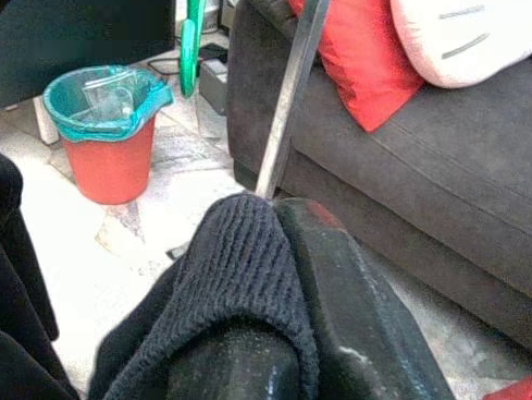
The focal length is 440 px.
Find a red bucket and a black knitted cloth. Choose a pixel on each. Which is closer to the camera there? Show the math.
Red bucket: pixel (110, 171), depth ~ 97.7 cm
Black knitted cloth: pixel (236, 270), depth ~ 6.3 cm
Depths: 6.3 < 97.7
Closer to the camera: black knitted cloth
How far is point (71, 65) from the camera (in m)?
1.04
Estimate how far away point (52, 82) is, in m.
1.03
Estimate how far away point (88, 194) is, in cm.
107.0
